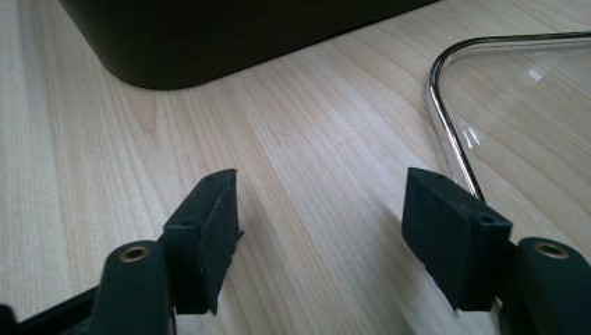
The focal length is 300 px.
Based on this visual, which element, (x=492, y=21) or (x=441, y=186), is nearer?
(x=441, y=186)

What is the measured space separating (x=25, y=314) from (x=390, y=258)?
4.57 inches

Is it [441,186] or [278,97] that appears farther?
[278,97]

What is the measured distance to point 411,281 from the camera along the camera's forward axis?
9.7 cm

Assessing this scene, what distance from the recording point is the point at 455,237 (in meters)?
0.07

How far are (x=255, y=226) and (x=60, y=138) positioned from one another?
0.09 meters

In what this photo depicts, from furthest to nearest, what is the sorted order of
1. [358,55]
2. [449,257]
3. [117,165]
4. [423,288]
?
[358,55], [117,165], [423,288], [449,257]

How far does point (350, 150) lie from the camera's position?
0.12 meters

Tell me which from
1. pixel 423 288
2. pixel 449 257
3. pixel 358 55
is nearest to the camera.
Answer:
pixel 449 257

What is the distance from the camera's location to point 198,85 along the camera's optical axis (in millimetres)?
143

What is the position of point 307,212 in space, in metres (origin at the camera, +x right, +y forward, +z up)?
(0.004, 0.110, -0.016)

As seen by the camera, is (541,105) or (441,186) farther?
(541,105)

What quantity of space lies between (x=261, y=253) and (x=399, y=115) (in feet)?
0.27

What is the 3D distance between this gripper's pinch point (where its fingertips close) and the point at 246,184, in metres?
0.03

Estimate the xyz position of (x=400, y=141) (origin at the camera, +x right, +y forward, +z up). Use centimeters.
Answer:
(4.4, 12.6, 1.1)

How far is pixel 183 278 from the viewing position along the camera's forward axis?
0.06m

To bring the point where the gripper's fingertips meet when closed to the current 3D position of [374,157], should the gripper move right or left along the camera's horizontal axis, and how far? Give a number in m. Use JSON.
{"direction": "right", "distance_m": 0.023}

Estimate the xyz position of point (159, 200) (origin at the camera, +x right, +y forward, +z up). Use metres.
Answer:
(-0.050, 0.113, -0.012)

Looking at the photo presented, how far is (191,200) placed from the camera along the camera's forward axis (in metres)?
0.07

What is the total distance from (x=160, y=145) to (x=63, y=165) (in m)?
0.04

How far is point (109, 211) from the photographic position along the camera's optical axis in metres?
0.11

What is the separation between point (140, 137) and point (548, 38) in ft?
0.68

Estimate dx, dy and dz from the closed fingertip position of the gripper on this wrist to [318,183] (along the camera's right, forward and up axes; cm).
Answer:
(0.0, 0.3, 0.0)

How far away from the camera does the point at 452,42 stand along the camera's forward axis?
159mm

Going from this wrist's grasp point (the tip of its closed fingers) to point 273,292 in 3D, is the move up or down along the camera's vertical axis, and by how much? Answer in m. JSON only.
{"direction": "down", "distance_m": 0.033}

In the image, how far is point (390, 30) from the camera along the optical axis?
0.16 meters

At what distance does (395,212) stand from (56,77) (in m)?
0.17
